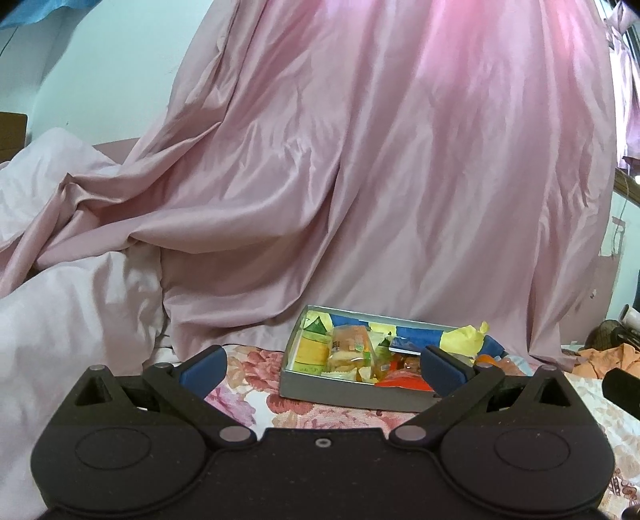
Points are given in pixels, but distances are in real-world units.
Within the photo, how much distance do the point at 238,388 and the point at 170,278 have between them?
0.18 m

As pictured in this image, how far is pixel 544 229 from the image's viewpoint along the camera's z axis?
599mm

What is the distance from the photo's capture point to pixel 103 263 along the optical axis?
25.8cm

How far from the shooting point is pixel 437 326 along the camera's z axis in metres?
0.54

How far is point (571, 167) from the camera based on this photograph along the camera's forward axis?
0.52 metres

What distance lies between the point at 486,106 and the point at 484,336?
1.467ft

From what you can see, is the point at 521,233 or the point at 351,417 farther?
the point at 521,233

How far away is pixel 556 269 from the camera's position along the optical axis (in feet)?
1.85

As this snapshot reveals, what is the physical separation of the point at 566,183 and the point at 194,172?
32.62 inches

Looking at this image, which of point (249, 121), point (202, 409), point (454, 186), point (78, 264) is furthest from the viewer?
point (454, 186)

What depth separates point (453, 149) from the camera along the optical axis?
0.51 metres

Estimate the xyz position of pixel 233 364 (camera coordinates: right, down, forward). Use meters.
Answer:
(-0.114, 0.110, 0.355)

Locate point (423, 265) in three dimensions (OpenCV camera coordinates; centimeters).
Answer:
(18.7, -2.2, 54.2)

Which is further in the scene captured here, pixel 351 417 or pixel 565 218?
pixel 565 218

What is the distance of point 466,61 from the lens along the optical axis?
18.28 inches

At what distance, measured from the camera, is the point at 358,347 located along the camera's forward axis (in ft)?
1.11

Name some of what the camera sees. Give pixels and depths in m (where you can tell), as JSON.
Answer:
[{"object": "red packet", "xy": [402, 384], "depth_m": 0.295}, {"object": "dark blue bar", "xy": [404, 345]}, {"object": "wrapped bun", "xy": [349, 349], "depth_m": 0.335}, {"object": "grey box", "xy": [344, 390], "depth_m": 0.302}]

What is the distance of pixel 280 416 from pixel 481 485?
0.30 metres
